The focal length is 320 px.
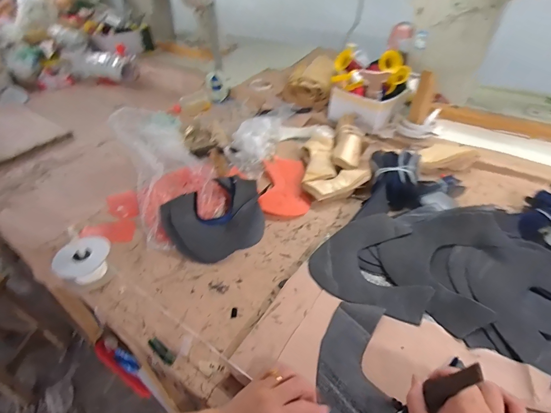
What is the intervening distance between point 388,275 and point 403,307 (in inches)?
2.38

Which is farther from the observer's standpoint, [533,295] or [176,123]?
[176,123]

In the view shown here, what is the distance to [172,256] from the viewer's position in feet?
1.999

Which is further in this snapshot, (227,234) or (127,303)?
(227,234)

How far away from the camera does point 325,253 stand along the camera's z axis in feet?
1.902

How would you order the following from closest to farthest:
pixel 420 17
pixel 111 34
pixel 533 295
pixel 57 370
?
pixel 533 295 < pixel 420 17 < pixel 57 370 < pixel 111 34

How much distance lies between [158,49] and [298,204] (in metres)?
1.119

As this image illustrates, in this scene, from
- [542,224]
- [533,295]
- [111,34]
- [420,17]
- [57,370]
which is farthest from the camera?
[111,34]

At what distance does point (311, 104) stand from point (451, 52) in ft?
1.381

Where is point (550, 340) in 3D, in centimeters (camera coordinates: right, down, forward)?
(38.9, 19.0, 45.0)

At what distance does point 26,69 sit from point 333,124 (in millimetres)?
1236

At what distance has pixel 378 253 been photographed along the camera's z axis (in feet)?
1.859

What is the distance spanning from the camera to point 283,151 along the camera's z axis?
857mm

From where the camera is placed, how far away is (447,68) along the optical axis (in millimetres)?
938

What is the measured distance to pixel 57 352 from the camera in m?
1.178

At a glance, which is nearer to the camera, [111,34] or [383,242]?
[383,242]

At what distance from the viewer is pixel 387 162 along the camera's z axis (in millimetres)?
707

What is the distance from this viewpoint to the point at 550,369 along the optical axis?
423 millimetres

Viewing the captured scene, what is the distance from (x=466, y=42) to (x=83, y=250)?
1075 mm

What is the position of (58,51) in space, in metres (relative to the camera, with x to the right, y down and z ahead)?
(-0.850, -0.607, 1.249)

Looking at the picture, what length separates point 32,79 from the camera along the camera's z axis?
118.3 cm

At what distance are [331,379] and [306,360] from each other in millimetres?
40

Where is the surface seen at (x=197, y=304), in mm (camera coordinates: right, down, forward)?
(-132, 166, 538)
